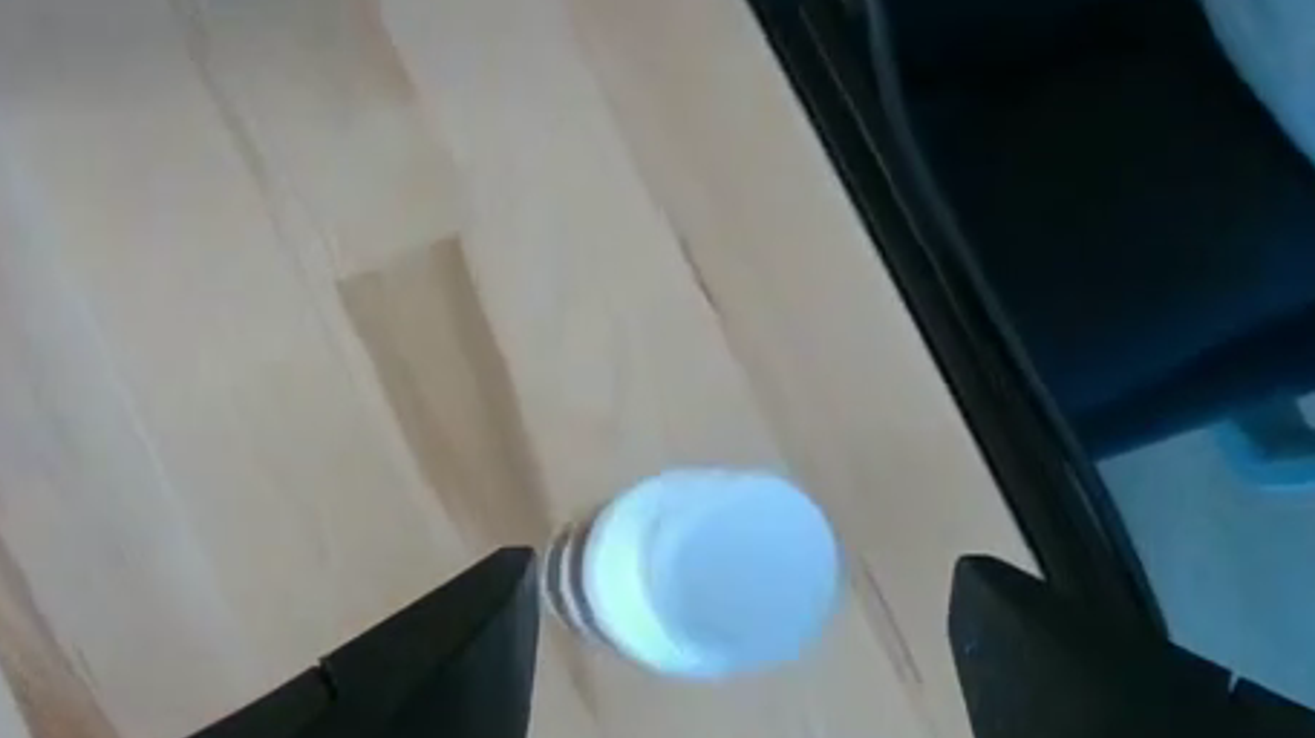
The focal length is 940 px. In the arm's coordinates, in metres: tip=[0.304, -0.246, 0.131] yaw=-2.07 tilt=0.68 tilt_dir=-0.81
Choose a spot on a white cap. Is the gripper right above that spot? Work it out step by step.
White cap: pixel (713, 552)
Spot straight below the gripper: (709, 628)
Error right in the picture ≈ 0.001 m
Error up in the picture ≈ 0.009 m
Picture right, in the arm's axes = (cos(yaw), sin(yaw)) = (cos(-2.07), sin(-2.07)) = (-0.479, -0.878)
Picture up, in the arm's axes = (-sin(yaw), cos(yaw)) = (0.878, -0.479)
Move = error right × picture right + error up × picture up = 0.001 × (-0.479, -0.878) + 0.009 × (0.878, -0.479) = (0.007, -0.005) m
Goal = tip + move = (0.304, -0.246) + (0.007, -0.005) = (0.311, -0.251) m
Length of the move = √(0.007² + (-0.005)²) = 0.009 m
Lined up (within 0.02 m)? 0.009 < 0.02, so yes
